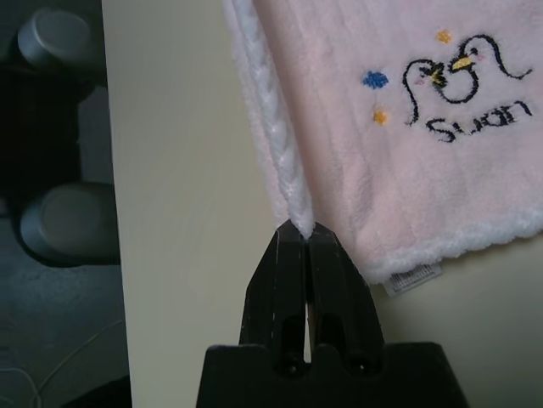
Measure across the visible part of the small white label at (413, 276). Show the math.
Physical size ≈ 2.3 cm
Edges: (385, 289), (439, 265)
Size in pixels = √((439 − 385)² + (289 − 265)²) = 59 px
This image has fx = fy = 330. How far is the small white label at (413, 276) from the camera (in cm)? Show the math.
Depth = focal length × physical size / size in pixels = 330 × 2.3 / 59 = 12.9 cm
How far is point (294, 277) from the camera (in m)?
0.094
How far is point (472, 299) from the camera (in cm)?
12.8
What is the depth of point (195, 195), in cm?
16.9
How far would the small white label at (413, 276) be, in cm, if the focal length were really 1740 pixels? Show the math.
Depth = focal length × physical size / size in pixels = 1740 × 2.3 / 59 = 67.8 cm
